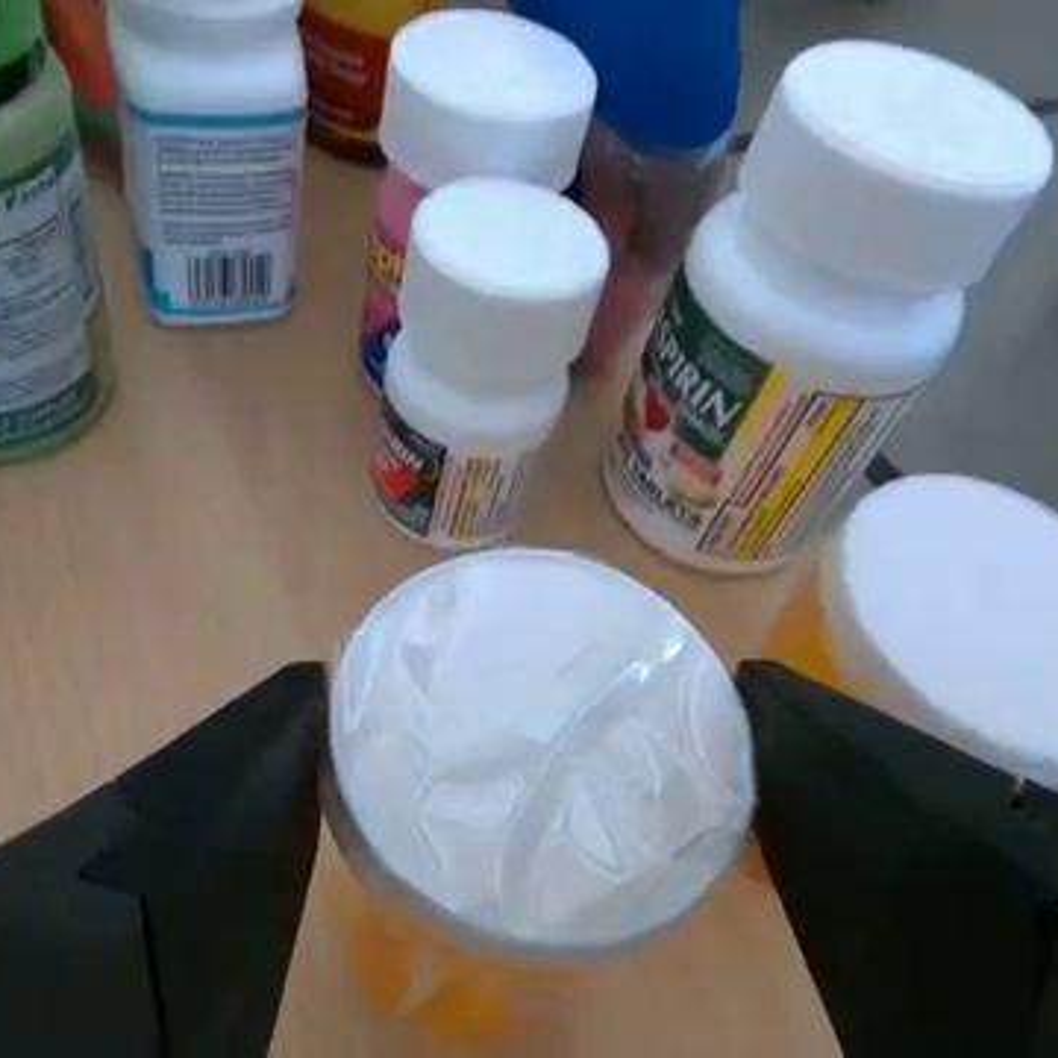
In terms of the image's left and right, which way does the white cap at (x=897, y=160) go to reach the white bottle at (x=207, y=54)?
(A) left
(B) right

A

Does the width of the white cap at (x=897, y=160) exceed 9cm?
(A) No
(B) Yes

A

